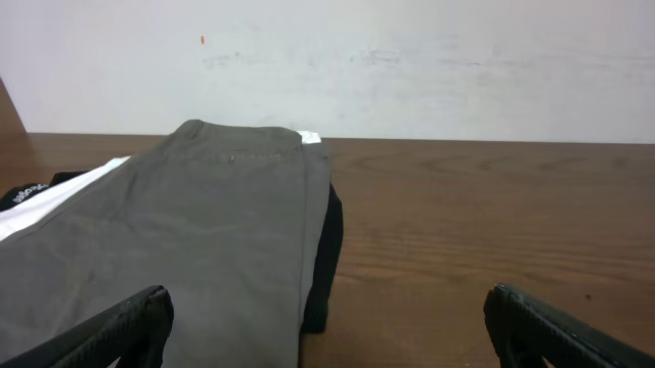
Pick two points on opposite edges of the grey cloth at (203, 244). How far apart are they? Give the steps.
Physical span ≈ 30.1 cm
Edges: (8, 237), (315, 248)
Span in the image = √((315 - 8)² + (248 - 237)²) = 307 px
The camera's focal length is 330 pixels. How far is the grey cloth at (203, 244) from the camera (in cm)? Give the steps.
Depth = focal length · physical span / span in the image = 330 · 30.1 / 307 = 32.4 cm
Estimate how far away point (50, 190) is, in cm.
40.0
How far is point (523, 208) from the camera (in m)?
0.438
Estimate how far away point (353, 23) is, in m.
0.523
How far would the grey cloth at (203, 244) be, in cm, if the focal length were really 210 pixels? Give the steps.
Depth = focal length · physical span / span in the image = 210 · 30.1 / 307 = 20.6 cm
